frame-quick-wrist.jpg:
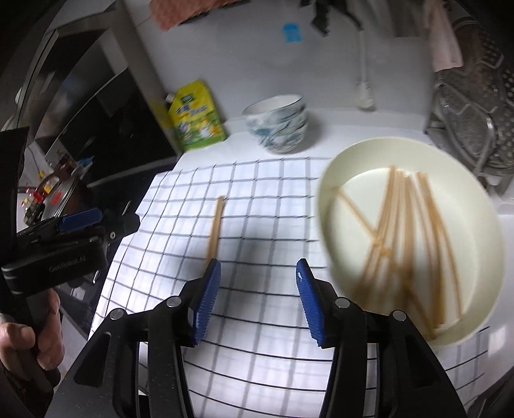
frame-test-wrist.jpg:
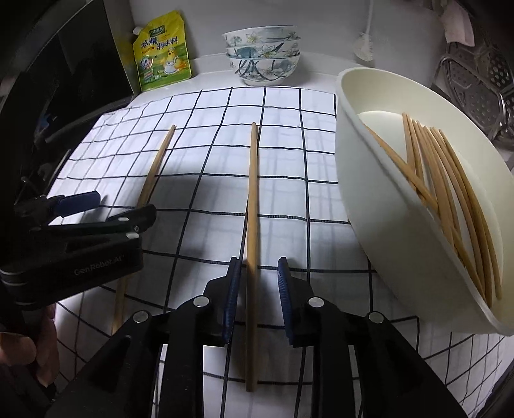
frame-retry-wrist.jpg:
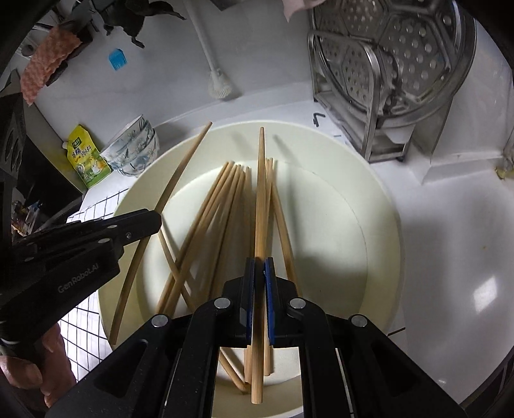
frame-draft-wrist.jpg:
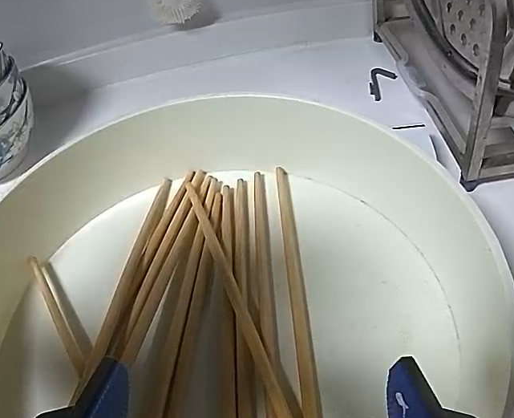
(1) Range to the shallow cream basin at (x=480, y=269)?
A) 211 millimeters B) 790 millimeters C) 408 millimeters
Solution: A
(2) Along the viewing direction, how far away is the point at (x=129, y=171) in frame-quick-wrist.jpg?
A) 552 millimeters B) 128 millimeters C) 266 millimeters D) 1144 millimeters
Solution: A
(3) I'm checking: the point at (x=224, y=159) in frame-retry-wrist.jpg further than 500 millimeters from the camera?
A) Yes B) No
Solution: B
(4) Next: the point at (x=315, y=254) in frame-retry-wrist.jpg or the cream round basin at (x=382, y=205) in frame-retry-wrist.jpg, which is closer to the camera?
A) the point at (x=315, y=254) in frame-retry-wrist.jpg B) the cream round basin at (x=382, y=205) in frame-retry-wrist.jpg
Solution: B
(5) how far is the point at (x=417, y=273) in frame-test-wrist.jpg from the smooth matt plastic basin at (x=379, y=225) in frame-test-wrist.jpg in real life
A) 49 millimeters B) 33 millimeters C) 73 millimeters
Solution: B
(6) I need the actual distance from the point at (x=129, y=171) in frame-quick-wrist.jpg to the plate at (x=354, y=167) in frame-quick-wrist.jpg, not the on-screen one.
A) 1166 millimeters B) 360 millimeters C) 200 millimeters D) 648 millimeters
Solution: D
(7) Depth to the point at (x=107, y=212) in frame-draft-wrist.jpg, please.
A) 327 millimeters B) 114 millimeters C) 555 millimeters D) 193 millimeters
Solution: A
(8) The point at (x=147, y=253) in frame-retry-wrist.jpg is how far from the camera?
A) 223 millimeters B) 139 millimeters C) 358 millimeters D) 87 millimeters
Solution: A
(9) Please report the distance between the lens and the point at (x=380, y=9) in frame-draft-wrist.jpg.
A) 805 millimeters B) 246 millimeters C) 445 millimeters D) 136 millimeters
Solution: C
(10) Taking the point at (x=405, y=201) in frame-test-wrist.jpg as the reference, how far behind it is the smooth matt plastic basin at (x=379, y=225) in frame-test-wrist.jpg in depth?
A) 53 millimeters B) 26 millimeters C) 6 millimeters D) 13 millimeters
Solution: B
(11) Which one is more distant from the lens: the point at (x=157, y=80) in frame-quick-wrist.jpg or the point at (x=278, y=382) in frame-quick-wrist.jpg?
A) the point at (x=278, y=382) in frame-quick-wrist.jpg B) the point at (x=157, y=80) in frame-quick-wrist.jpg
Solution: B
